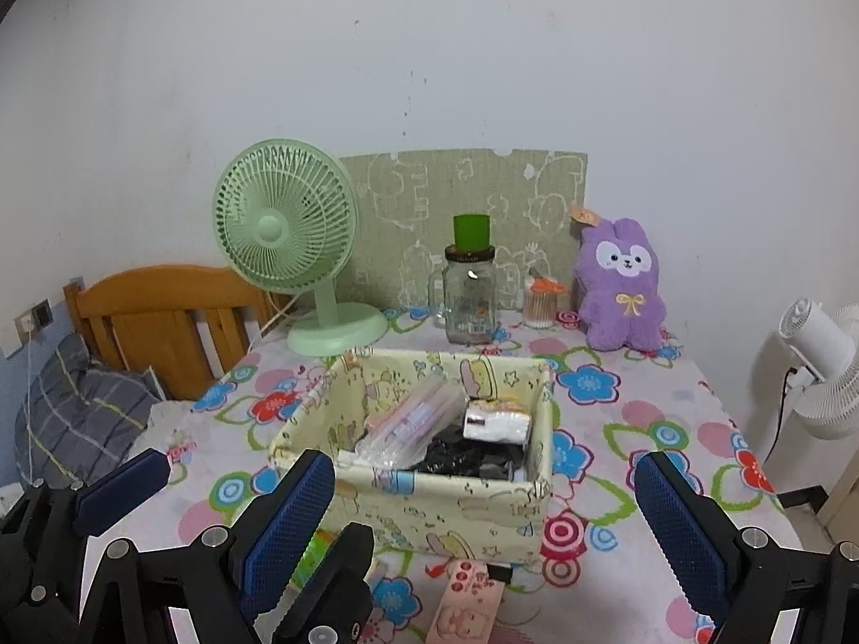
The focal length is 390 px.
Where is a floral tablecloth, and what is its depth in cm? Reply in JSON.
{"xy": [644, 419], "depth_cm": 41.3}
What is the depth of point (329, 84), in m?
0.517
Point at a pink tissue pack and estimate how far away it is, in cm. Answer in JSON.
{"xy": [464, 619], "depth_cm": 21.4}
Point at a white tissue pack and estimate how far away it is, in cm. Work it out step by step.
Pixel: (497, 423)
Edges: (463, 417), (530, 426)
Size in the image = √((530 - 463)² + (426 - 417)²) = 68 px
Physical size ≈ 5.1 cm
Distance from the camera = focal length × physical size / size in the image = 390 × 5.1 / 68 = 29.2 cm
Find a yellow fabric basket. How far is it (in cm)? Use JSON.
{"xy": [437, 502], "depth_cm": 23.2}
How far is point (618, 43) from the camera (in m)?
0.462
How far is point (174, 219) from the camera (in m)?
0.625
